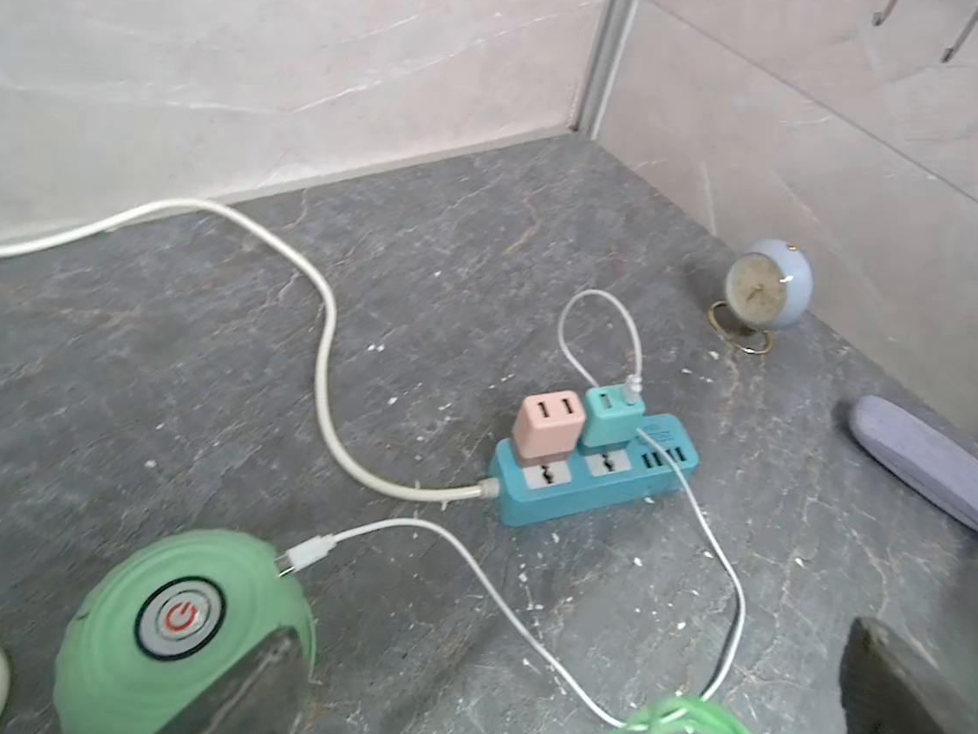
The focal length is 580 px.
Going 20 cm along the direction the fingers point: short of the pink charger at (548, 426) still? Yes
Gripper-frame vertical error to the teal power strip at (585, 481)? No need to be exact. The up/down offset of the teal power strip at (585, 481) from the tool axis, in the gripper's frame, is 7 in down.
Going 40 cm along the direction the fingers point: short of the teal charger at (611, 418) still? No
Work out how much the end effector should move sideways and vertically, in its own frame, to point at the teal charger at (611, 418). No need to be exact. To line the gripper up with the teal charger at (611, 418) in its own frame, it should move 1 in right and 6 in down.
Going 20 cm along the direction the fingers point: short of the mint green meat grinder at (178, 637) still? No
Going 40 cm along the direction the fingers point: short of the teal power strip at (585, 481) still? No
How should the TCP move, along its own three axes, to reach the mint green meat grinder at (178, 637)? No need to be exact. The gripper should go 6 in left, 4 in down and 3 in forward.
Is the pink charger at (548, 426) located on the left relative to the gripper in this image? Yes
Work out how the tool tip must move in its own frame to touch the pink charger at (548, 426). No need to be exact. Using the gripper's own axes, the move from the fingertips to the pink charger at (548, 426) is 1 in left, 5 in down and 10 in forward.
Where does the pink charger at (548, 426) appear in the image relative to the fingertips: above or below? In the image, the pink charger at (548, 426) is above the fingertips.
